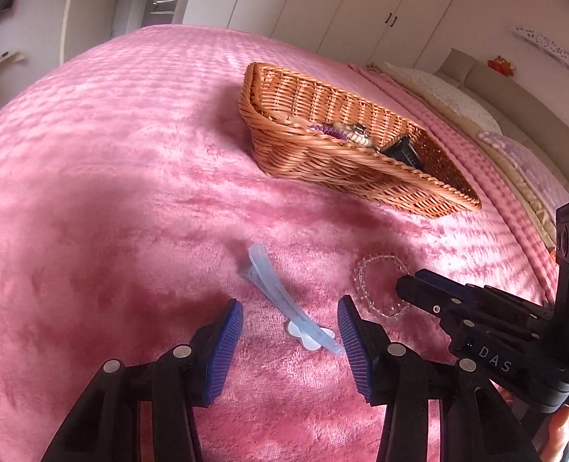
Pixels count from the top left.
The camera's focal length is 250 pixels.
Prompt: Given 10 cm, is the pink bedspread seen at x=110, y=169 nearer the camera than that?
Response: No.

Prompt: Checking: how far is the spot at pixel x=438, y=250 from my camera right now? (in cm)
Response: ~23.3 cm.

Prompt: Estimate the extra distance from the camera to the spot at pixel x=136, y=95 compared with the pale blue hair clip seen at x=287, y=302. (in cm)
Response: ~10.0 cm.

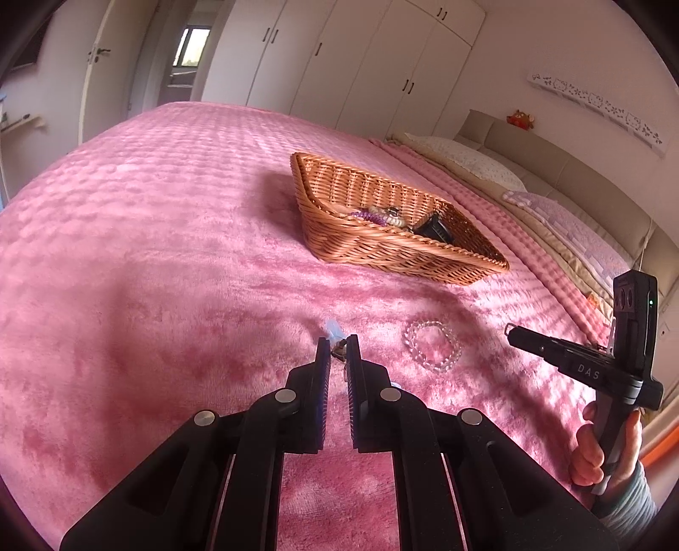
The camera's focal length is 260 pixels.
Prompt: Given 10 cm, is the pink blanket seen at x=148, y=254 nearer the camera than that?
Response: No.

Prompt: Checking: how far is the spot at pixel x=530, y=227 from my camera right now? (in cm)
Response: ~79.0 cm.

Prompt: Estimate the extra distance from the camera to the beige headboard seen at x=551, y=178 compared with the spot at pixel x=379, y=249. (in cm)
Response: ~84.4 cm.

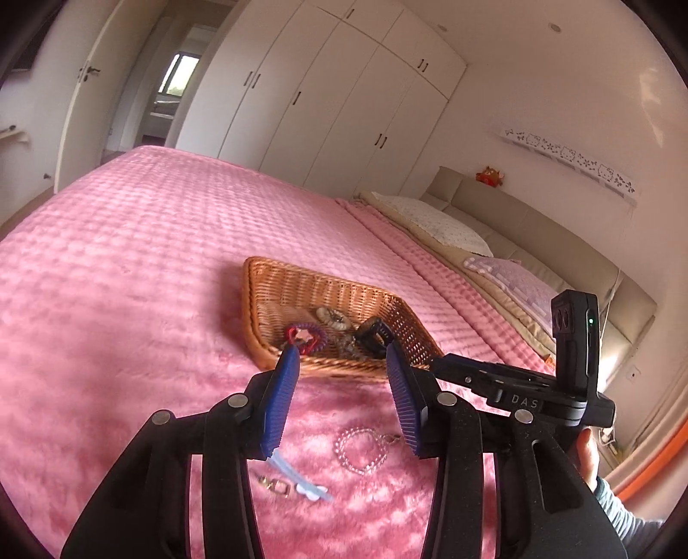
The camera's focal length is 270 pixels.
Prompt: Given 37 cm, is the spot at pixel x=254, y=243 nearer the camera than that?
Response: No.

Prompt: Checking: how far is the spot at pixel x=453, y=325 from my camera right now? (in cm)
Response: ~68.4 cm.

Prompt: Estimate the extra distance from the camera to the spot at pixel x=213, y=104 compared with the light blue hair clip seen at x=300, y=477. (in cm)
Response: ~122.6 cm.

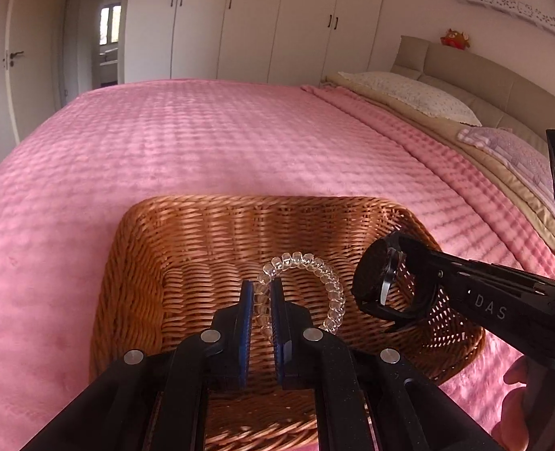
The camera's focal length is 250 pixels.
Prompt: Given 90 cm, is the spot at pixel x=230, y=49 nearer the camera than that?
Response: No.

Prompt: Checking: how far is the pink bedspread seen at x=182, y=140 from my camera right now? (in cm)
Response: ~42.2 cm.

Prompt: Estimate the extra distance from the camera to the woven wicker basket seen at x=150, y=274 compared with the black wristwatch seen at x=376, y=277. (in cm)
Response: ~3.0 cm.

